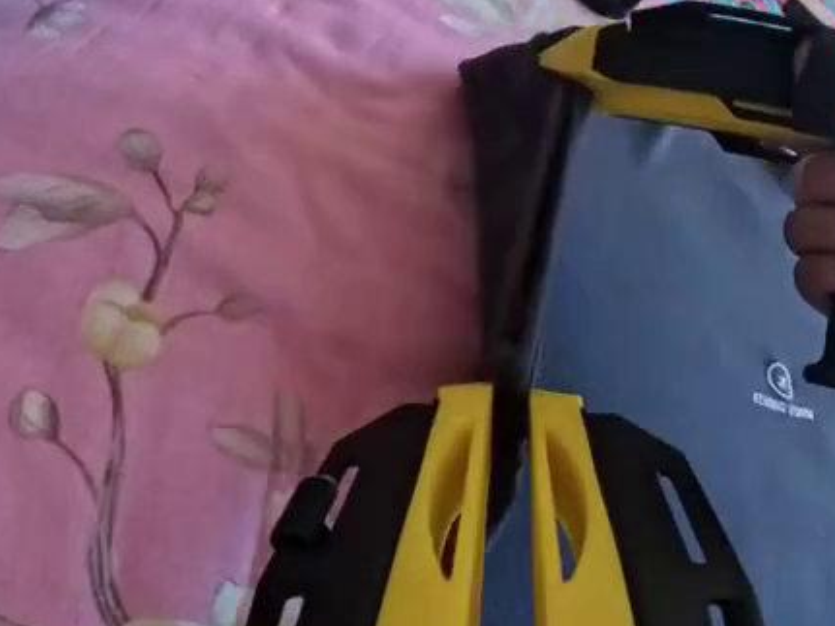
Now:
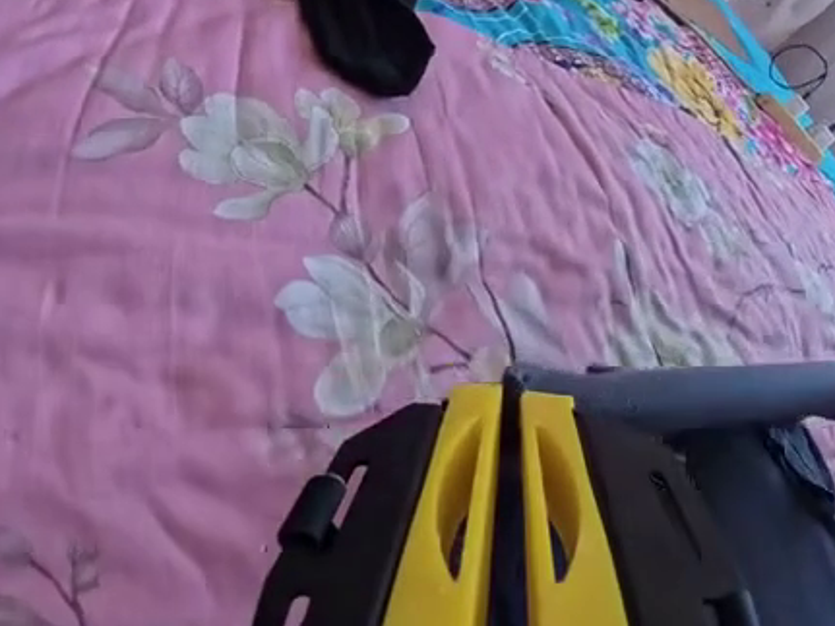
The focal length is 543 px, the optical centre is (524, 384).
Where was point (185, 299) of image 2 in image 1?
[393, 57]
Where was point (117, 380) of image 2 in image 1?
[308, 85]
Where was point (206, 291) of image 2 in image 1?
[412, 59]
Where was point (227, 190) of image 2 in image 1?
[454, 10]
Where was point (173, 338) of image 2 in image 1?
[372, 77]
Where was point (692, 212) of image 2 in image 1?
out of view
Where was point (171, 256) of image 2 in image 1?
[392, 28]
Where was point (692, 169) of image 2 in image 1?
out of view
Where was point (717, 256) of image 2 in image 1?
out of view
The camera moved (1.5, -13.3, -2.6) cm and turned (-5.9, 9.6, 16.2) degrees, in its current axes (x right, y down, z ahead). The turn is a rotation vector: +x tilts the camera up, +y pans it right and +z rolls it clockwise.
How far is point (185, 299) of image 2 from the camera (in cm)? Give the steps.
Same point in image 1: (393, 57)
Lens distortion: too large to triangulate
Depth: about 26.3 cm
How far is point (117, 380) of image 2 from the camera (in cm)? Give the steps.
Same point in image 1: (308, 85)
Lens distortion: too large to triangulate
Depth: about 22.6 cm
